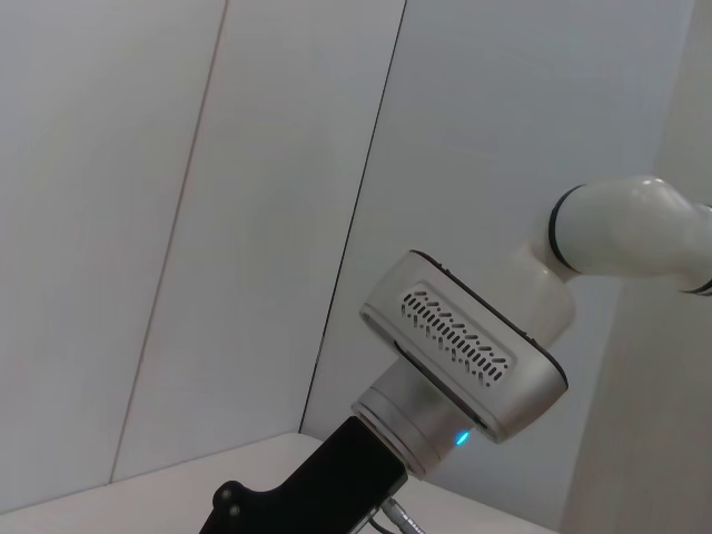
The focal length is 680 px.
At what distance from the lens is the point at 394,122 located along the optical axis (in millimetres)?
933

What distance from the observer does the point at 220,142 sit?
0.661 m

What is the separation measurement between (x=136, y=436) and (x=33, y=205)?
0.258 m

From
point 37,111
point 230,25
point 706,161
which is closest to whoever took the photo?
point 37,111

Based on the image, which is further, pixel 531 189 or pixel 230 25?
pixel 531 189

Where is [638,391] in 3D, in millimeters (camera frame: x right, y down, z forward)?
(438, 183, 1035)

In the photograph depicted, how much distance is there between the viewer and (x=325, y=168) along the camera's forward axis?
0.846 m

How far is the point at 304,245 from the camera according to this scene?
84.4cm

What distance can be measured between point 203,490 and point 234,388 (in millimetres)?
121

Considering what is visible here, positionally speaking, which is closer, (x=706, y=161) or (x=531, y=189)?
(x=531, y=189)

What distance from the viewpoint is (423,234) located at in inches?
36.31

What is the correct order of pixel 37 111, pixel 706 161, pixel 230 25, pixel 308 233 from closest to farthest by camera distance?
pixel 37 111
pixel 230 25
pixel 308 233
pixel 706 161

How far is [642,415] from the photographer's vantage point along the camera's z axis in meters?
1.028

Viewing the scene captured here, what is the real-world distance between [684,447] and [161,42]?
911mm

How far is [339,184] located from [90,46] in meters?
0.425

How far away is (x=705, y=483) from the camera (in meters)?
1.009

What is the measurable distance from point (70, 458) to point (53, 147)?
26.7cm

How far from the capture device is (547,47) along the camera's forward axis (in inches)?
35.23

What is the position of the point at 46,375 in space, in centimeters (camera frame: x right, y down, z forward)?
(-23.9, 8.4, 54.2)

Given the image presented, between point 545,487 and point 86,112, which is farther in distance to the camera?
point 545,487

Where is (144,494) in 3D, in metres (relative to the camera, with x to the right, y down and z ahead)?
(-0.195, 0.215, 0.653)

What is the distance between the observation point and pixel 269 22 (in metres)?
0.689

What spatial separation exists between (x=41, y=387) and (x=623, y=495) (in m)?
0.856
